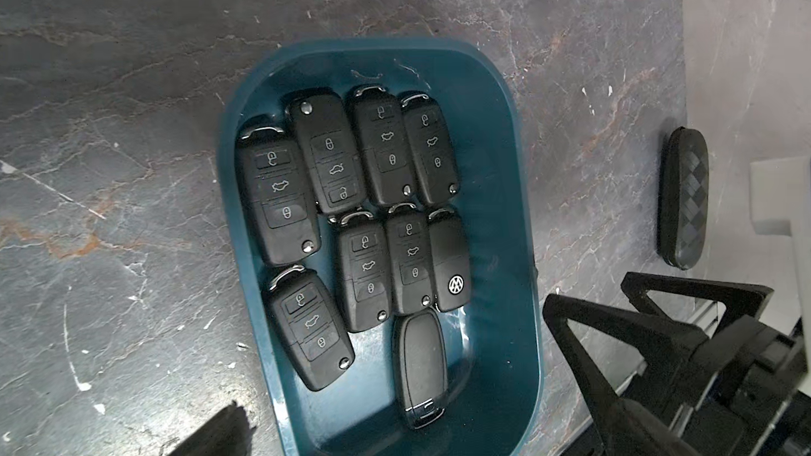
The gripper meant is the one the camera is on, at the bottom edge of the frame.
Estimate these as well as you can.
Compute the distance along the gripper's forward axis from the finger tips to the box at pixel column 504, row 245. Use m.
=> 0.155 meters in the pointing direction.
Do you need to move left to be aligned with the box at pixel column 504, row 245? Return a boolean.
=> False
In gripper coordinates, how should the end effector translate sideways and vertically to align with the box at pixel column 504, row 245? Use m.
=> Move 0.051 meters to the right and 0.040 meters down.
